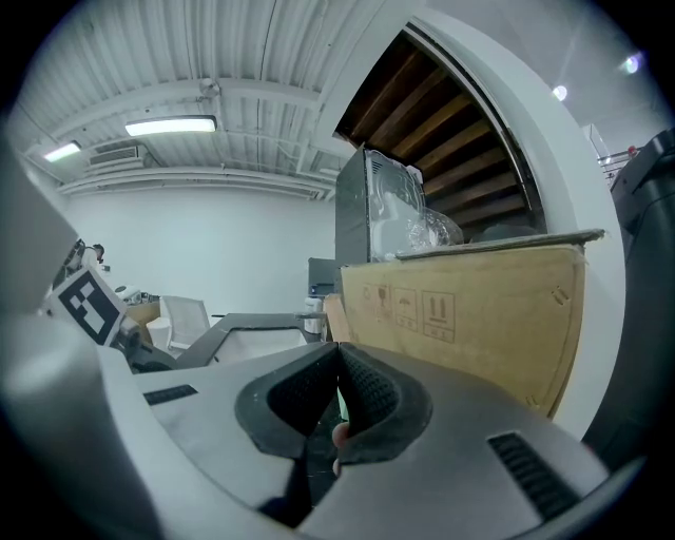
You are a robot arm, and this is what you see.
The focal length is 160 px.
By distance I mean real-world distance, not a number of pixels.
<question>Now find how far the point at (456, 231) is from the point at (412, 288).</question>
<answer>~24.3 centimeters</answer>
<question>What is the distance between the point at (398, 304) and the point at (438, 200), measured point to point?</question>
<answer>~190.1 centimeters</answer>
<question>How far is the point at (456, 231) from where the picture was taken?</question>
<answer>~34.4 centimeters</answer>
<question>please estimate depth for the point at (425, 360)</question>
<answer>~21.3 centimeters</answer>
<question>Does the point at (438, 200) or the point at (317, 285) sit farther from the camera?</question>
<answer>the point at (317, 285)</answer>
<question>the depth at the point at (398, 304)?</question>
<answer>~26.6 centimeters</answer>
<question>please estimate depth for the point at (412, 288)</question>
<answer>~23.3 centimeters</answer>
